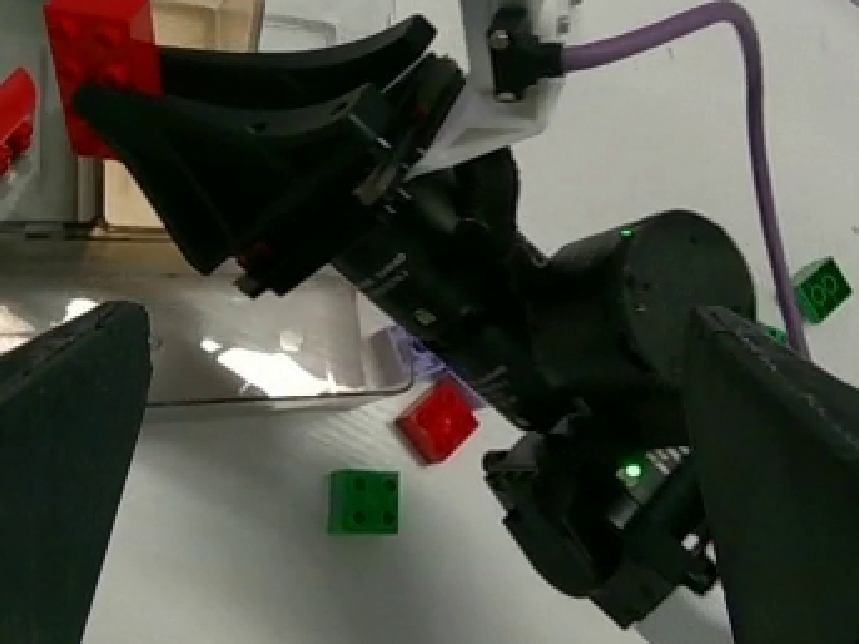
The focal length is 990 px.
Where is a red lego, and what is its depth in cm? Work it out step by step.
Pixel: (101, 28)
Edges: (57, 75), (156, 63)
Size in pixels = √((156 − 57)² + (75 − 63)²) = 100 px
Physical size ≈ 3.4 cm
Distance from the camera = focal length × physical size ÷ size in pixels = 990 × 3.4 ÷ 100 = 33.7 cm
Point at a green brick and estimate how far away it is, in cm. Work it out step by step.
Pixel: (361, 494)
Edges: (329, 502), (396, 502)
Size in pixels = 396 − 329 = 67 px
Physical size ≈ 3.5 cm
Distance from the camera = focal length × physical size ÷ size in pixels = 990 × 3.5 ÷ 67 = 51.7 cm
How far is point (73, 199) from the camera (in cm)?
49.4
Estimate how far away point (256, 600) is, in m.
0.48
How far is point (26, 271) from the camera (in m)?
0.48
